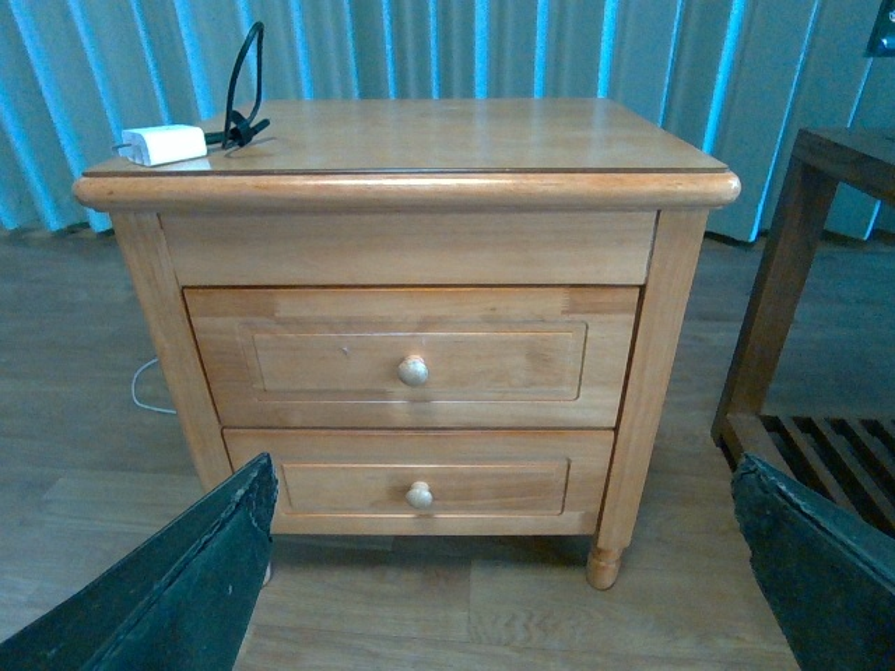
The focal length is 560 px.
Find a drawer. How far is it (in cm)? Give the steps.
Pixel: (294, 357)
Opposite edges: (202, 358), (627, 357)
Size in the image = sqrt((627 - 202)^2 + (358 - 357)^2) = 425 px
Actual size ≈ 36.5 cm
Distance from the camera = focal length * actual size / size in the image = 560 * 36.5 / 425 = 48.1 cm
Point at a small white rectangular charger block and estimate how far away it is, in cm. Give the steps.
Pixel: (157, 146)
Opposite edges: (119, 149), (205, 141)
Size in the image = sqrt((205 - 119)^2 + (149 - 141)^2) = 86 px
Actual size ≈ 6.4 cm
Distance from the camera = focal length * actual size / size in the image = 560 * 6.4 / 86 = 41.7 cm
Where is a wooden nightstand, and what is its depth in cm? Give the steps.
Pixel: (414, 299)
Opposite edges: (128, 262), (672, 356)
Size in the image = sqrt((672 - 128)^2 + (356 - 262)^2) = 552 px
Actual size ≈ 44.8 cm
Distance from the camera = focal length * actual size / size in the image = 560 * 44.8 / 552 = 45.4 cm
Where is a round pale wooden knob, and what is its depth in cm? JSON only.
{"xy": [417, 496], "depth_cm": 54.7}
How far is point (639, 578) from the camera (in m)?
0.669
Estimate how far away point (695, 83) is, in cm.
136.7
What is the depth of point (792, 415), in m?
0.836
